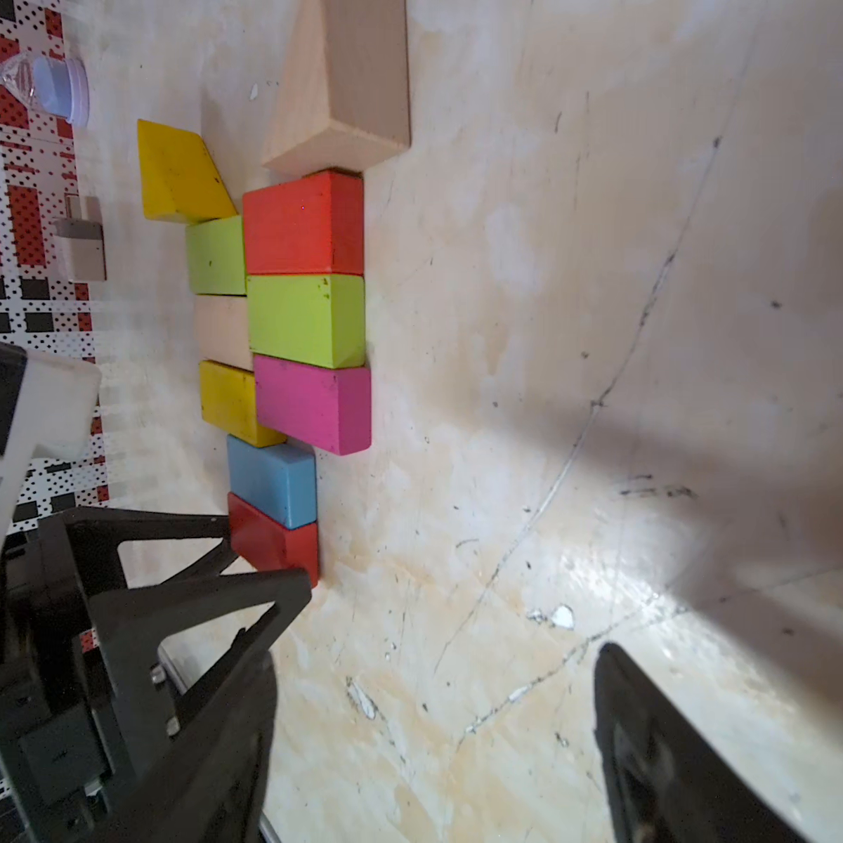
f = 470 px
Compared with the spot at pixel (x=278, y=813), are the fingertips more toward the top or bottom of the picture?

Top

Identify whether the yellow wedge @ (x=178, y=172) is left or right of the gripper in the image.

Left

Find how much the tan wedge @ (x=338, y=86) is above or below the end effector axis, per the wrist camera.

Up: 10.4cm

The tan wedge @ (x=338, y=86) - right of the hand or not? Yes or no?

No

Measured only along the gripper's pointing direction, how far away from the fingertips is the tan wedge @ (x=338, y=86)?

Approx. 8.4cm

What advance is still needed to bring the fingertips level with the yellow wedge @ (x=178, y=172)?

Approx. 17.7cm

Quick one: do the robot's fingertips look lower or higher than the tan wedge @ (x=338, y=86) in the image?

Lower

